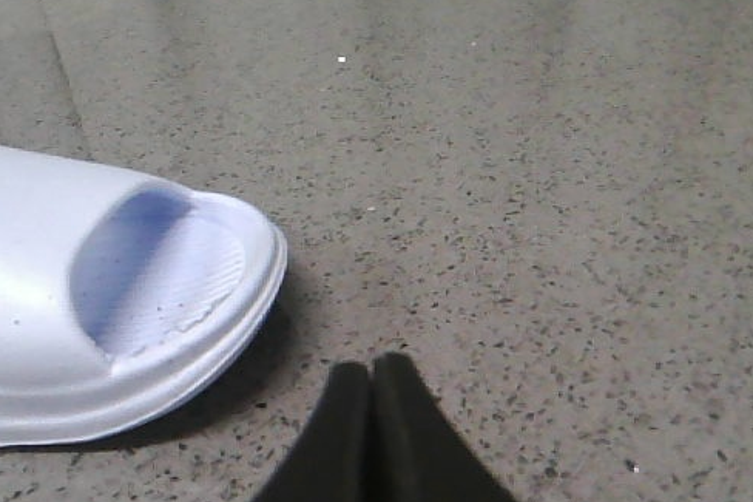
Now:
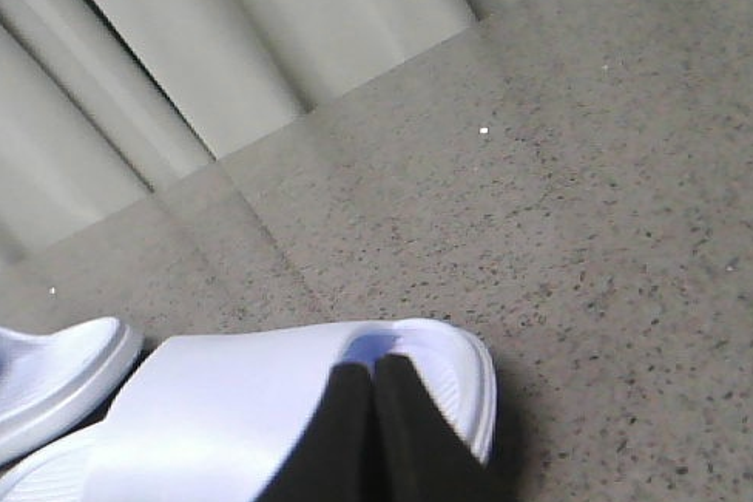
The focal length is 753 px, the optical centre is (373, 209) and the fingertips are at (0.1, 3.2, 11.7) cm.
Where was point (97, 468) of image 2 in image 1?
out of view
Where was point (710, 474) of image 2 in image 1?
[462, 408]
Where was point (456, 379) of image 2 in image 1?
[243, 259]
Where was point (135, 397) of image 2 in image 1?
out of view
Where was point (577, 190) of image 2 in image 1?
[415, 138]
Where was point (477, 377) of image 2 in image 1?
[267, 261]
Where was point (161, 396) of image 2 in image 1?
out of view
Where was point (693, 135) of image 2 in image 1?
[534, 124]
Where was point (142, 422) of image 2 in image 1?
out of view
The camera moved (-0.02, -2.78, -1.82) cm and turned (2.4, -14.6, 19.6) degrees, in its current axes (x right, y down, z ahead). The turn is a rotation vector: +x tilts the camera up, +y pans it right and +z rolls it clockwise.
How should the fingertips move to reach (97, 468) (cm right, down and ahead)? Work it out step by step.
Match in image 1: out of view, so can't triangulate
Depth ≈ 24.1 cm
Right of the camera ≈ -8.7 cm
Down from the camera ≈ 8.2 cm
Offset = (right, down, depth) − fingertips = (-8.7, 8.2, 24.1) − (0.1, 3.2, 11.7) = (-8.8, 5.0, 12.4) cm
Is that point where the fingertips would close? no
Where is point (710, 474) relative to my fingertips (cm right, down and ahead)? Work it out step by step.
Match in image 1: (462, 408)
Lens distortion: small
With the camera's turn undone = (462, 408) rotated by (-2.4, 14.6, -19.6) degrees = (741, 379)
Disparity in y = 379 − 474 = -95 px
Pixels from centre = 379 − 209 = 170 px
Depth = (focal length × move down − pixels from centre × move ahead) ÷ disparity = (753 × (-2.78) − 170 × (-1.82)) ÷ (-95) = (-2093.34 − (-309.4)) ÷ (-95) = -1783.94 ÷ (-95) = 18.8 cm
Right of the camera = (x − centre x) × depth ÷ focal length = (710 − 373) × 18.8 ÷ 753 = 8.4 cm
Down from the camera = (y − centre y) × depth ÷ focal length = (474 − 209) × 18.8 ÷ 753 = 6.6 cm
Offset = (right, down, depth) − fingertips = (8.4, 6.6, 18.8) − (0.1, 3.2, 11.7) = (8.3, 3.4, 7.1) cm
Is that point where the fingertips would close? no
